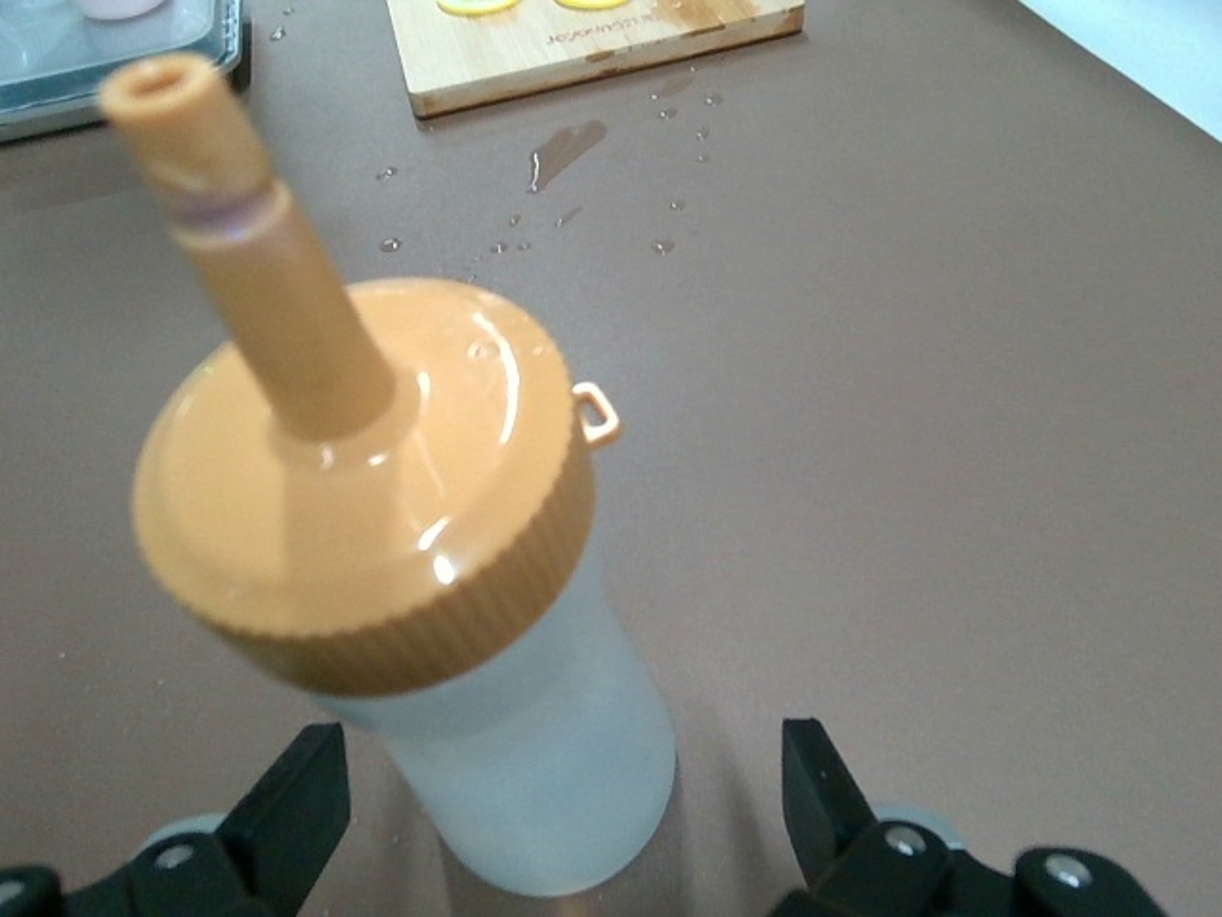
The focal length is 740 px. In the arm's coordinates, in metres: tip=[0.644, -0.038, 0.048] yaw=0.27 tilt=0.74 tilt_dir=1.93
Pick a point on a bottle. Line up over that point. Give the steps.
Bottle: pixel (432, 616)
Where the gripper would land: (566, 730)
Offset right in the picture ≈ -0.001 m
Offset up in the picture ≈ -0.014 m (measured in the arm's xy plane; from this camera angle, the point appears above the landing spot)
Picture right, in the arm's axes = (cos(yaw), sin(yaw)) = (cos(0.27), sin(0.27)) = (0.964, 0.267)
Picture up, in the arm's axes = (-sin(yaw), cos(yaw)) = (-0.267, 0.964)
Move = offset right × picture right + offset up × picture up = -0.001 × (0.964, 0.267) + (-0.014) × (-0.267, 0.964) = (0.003, -0.014) m
Goal = tip + move = (0.644, -0.038) + (0.003, -0.014) = (0.647, -0.052) m
Distance to move = √(0.003² + (-0.014)²) = 0.014 m
Lined up to begin with (within 0.02 m)? 0.014 < 0.02, so yes
